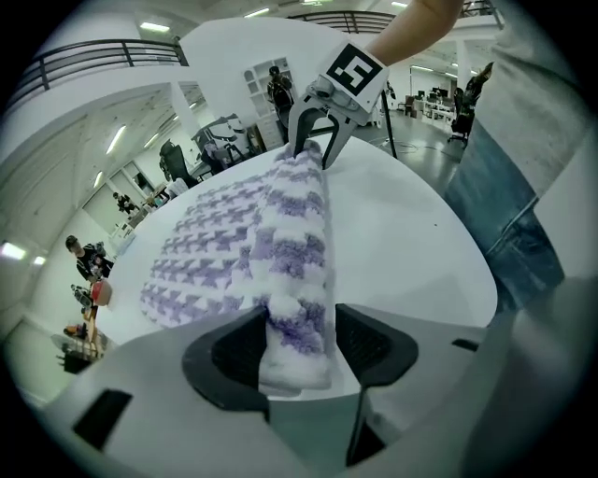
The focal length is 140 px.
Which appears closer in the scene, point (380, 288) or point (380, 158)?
point (380, 288)

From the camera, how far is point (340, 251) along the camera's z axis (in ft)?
0.52

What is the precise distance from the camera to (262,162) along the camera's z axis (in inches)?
15.75

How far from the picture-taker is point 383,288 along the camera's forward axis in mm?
121

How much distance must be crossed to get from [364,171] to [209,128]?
10.928 feet

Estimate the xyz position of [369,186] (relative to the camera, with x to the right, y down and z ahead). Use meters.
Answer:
(0.115, -0.086, 0.216)

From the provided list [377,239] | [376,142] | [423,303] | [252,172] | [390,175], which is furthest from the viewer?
[376,142]

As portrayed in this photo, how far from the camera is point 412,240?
0.14m

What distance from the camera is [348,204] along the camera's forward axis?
0.20 m

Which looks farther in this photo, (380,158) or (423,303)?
(380,158)

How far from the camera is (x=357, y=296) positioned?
124 mm

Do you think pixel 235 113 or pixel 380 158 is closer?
pixel 380 158

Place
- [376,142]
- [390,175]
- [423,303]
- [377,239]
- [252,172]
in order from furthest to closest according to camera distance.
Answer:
[376,142], [252,172], [390,175], [377,239], [423,303]

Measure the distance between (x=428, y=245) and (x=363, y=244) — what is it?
8.0cm

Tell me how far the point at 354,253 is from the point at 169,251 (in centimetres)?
33.8

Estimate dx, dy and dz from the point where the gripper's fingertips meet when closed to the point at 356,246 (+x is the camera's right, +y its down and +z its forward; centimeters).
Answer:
(5.6, -4.3, 4.7)

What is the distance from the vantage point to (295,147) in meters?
0.23

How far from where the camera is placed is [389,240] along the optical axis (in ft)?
0.49

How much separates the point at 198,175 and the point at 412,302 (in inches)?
129.12

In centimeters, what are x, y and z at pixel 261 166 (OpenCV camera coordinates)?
(-11.8, -20.9, 38.3)

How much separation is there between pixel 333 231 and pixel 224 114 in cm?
475.6

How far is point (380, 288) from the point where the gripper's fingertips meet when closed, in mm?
70

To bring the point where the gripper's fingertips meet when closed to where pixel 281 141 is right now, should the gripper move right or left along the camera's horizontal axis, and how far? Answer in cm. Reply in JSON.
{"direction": "left", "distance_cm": 49.2}

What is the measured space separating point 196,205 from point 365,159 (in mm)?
452

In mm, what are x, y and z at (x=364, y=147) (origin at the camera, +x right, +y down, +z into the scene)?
(166, -233, 314)

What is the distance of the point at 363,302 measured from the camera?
11.9 cm
